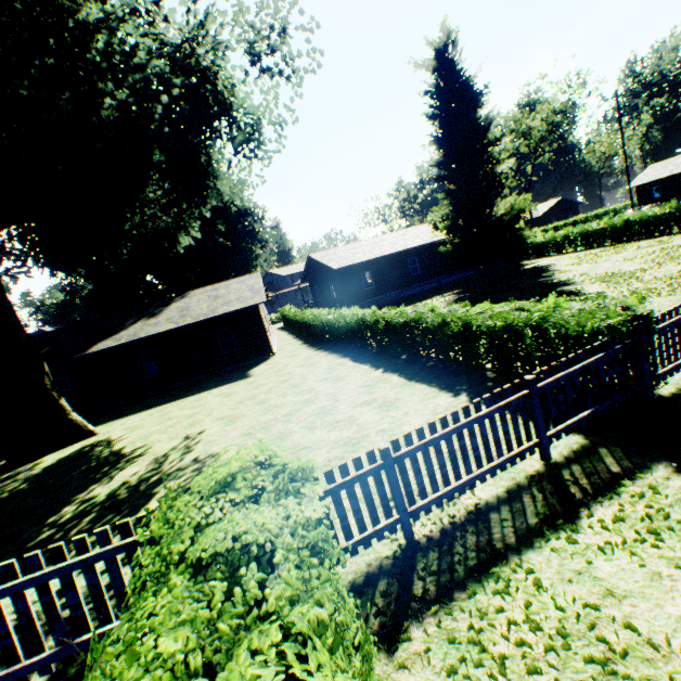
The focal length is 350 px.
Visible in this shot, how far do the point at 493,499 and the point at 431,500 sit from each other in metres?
0.97

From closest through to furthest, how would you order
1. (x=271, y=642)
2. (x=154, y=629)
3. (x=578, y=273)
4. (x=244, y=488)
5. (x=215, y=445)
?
(x=271, y=642) → (x=154, y=629) → (x=244, y=488) → (x=215, y=445) → (x=578, y=273)

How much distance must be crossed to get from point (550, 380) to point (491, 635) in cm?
349

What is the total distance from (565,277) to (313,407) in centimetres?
1791

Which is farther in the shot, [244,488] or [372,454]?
[372,454]

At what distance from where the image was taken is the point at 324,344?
70.9 ft

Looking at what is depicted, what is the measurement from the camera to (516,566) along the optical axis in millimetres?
3869

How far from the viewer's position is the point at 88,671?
1.74 meters

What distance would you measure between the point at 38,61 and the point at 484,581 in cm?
1455

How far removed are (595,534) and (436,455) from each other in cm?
187

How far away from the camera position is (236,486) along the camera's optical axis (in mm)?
3766

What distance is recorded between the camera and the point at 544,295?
17.1 meters

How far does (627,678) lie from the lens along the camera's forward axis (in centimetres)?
272

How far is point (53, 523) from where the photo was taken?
8161mm

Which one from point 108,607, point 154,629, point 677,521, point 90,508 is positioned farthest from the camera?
point 90,508

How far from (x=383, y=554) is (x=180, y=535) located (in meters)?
2.96

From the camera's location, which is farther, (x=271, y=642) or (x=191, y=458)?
(x=191, y=458)

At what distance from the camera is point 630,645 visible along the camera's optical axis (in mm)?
2899

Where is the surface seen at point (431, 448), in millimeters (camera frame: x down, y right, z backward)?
(2069, 1732, -6677)

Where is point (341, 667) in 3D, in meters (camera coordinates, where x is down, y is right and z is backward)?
(1.51, 0.00, -1.62)

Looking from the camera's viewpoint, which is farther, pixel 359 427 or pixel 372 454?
pixel 359 427

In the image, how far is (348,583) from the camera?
426 centimetres

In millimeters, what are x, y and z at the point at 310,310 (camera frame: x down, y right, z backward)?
(-2407, -2425, -28001)
